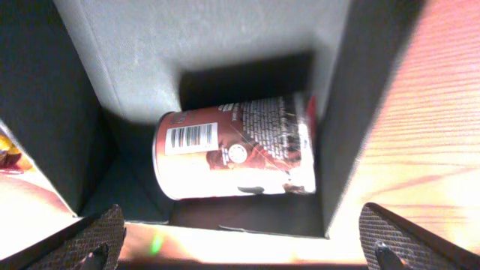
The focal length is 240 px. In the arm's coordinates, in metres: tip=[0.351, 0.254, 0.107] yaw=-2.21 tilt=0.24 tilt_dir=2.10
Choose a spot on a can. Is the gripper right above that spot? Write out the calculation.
Can: pixel (232, 148)
Going straight down, the gripper lands at: (249, 121)
Error right in the picture ≈ -0.009 m
Error up in the picture ≈ -0.013 m
Picture right, in the arm's axes = (cos(yaw), sin(yaw)) = (cos(-2.21), sin(-2.21)) = (-0.597, -0.803)
Picture up, in the arm's axes = (-sin(yaw), cos(yaw)) = (0.803, -0.597)
Move = error right · picture right + error up · picture up = -0.009 · (-0.597, -0.803) + (-0.013) · (0.803, -0.597) = (-0.005, 0.015) m
New position = tip + move = (0.351, 0.254) + (-0.005, 0.015) = (0.346, 0.269) m
Distance to move = √((-0.005)² + 0.015²) = 0.016 m
Lined up (within 0.02 m)? 0.016 < 0.02, so yes
